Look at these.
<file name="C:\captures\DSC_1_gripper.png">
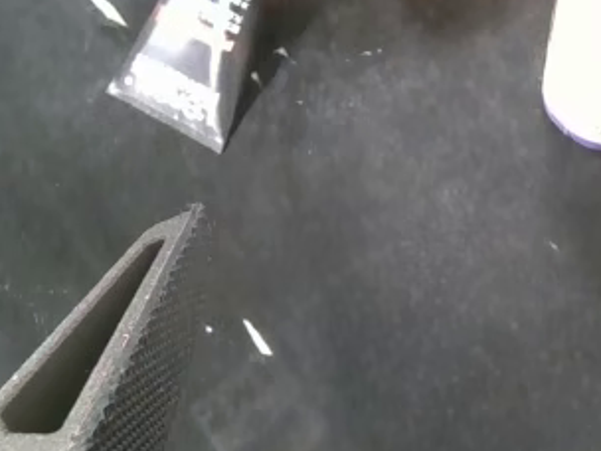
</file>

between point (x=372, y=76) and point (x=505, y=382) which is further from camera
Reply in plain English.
Given point (x=372, y=76) and point (x=505, y=382), the farther one from the lens is point (x=372, y=76).
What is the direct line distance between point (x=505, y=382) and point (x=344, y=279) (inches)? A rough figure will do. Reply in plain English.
Point (x=505, y=382) and point (x=344, y=279) sit about 3 inches from each other.
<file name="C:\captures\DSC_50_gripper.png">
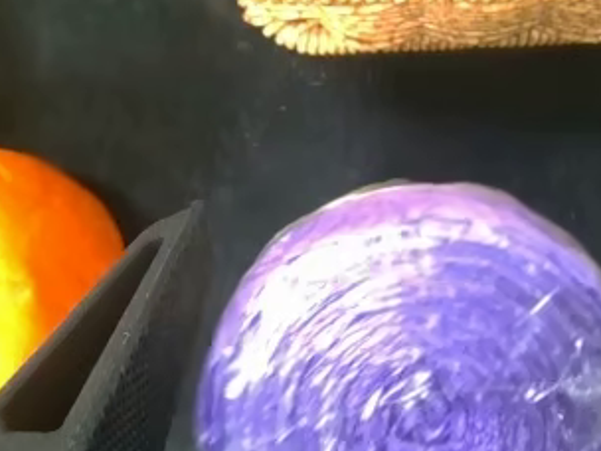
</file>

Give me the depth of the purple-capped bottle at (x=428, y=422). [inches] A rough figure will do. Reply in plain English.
The distance from the camera to the purple-capped bottle at (x=428, y=422) is 3 inches.
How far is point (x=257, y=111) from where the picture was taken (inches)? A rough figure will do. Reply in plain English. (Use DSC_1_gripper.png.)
The distance between the lens and point (x=257, y=111) is 13 inches.
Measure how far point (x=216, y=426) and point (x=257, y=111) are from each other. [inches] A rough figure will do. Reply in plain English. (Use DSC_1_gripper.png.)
Point (x=216, y=426) and point (x=257, y=111) sit about 6 inches from each other.
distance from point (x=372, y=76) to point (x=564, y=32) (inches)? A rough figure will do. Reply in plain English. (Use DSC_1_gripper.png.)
Point (x=372, y=76) and point (x=564, y=32) sit about 4 inches from each other.
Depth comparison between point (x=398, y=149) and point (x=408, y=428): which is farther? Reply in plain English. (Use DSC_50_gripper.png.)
Between point (x=398, y=149) and point (x=408, y=428), the greater distance from the camera belongs to point (x=398, y=149).
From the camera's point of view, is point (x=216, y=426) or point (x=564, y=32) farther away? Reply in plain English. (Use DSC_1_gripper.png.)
In terms of distance to the camera, between point (x=564, y=32) and point (x=216, y=426) the larger belongs to point (x=216, y=426).
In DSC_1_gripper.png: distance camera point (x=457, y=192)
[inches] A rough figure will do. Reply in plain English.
The estimated depth of point (x=457, y=192) from the camera is 11 inches.
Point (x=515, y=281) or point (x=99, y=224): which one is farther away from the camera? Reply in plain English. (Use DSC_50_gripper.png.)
Ranking point (x=515, y=281) and point (x=99, y=224) by depth, the farther comes out as point (x=99, y=224).
